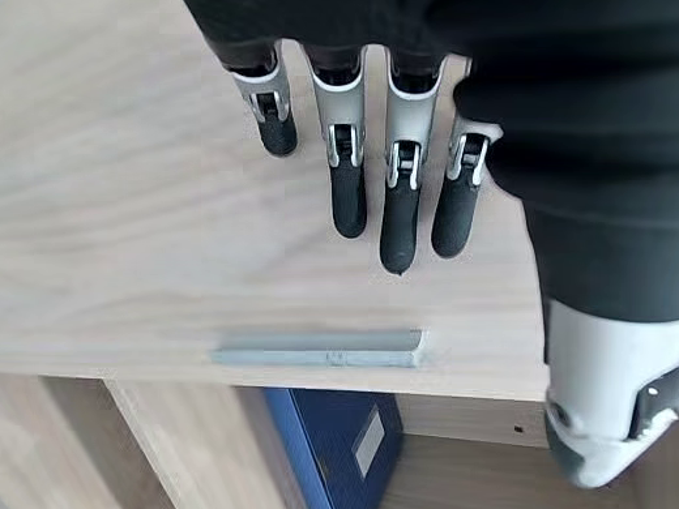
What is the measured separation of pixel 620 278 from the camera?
6.3cm

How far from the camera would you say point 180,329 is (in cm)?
25.8

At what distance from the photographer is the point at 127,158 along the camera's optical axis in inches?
8.85

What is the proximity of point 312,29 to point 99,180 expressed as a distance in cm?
20.4

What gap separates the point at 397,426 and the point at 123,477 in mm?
485

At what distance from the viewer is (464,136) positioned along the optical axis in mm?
135

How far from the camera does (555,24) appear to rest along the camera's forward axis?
0.168ft

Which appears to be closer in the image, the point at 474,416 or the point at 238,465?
the point at 238,465

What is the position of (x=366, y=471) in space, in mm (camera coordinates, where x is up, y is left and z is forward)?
(-310, -39, 571)

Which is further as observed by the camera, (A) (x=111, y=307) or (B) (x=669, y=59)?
(A) (x=111, y=307)

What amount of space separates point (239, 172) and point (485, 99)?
153mm

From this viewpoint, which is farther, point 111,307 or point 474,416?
point 474,416

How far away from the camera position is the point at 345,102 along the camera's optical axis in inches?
5.30

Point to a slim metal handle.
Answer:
(319,350)

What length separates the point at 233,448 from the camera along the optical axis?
0.44 metres

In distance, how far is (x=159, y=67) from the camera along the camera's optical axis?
197mm

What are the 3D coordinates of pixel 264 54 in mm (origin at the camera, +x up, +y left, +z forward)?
(57, 21, 122)

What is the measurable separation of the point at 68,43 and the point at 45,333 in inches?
8.45
